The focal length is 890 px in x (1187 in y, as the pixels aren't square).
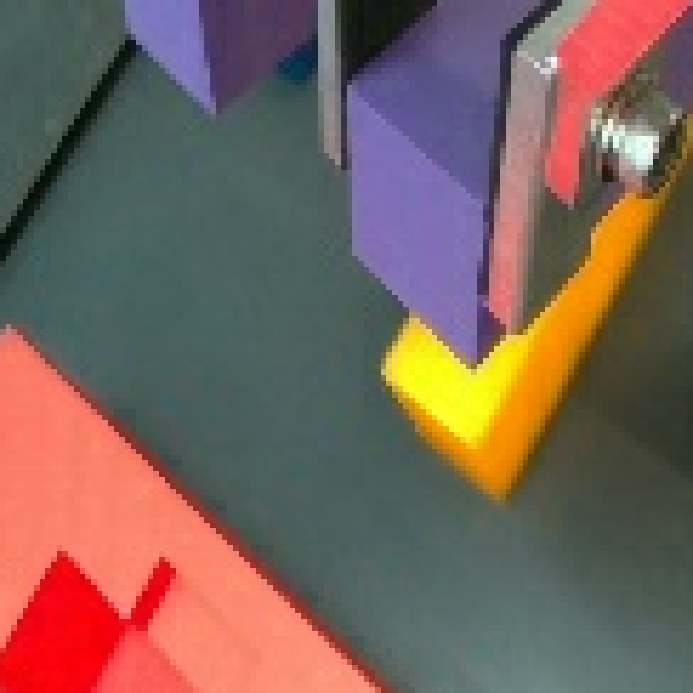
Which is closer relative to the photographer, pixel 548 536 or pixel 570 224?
pixel 570 224

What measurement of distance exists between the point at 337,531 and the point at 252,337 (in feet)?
0.231

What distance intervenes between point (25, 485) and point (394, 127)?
0.609 ft

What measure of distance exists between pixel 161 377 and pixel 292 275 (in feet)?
0.193

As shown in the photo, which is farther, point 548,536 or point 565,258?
point 548,536

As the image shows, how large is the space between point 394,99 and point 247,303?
0.670 feet

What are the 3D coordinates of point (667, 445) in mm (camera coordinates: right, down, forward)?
(99, 23, 269)

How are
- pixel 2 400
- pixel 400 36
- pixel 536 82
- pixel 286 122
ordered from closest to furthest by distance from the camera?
pixel 536 82 → pixel 400 36 → pixel 2 400 → pixel 286 122

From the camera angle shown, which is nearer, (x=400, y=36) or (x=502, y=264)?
(x=502, y=264)

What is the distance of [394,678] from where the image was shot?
0.275 metres

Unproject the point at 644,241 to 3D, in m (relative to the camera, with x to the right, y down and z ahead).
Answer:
(0.100, -0.026, 0.294)

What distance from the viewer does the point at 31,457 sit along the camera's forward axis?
0.936ft

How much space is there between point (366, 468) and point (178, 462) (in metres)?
0.074

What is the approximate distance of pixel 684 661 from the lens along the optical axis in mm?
247

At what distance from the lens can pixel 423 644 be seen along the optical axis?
276 millimetres

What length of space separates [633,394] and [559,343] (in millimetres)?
29

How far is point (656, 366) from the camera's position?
278mm

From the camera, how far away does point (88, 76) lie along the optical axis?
15.93 inches

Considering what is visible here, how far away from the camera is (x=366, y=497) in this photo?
300 millimetres

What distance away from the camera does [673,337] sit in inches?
11.00

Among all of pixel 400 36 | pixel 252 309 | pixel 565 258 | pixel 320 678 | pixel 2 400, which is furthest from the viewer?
pixel 252 309

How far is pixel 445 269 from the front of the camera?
0.147 meters

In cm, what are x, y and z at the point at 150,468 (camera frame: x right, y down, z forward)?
(-5.8, 2.7, 26.8)
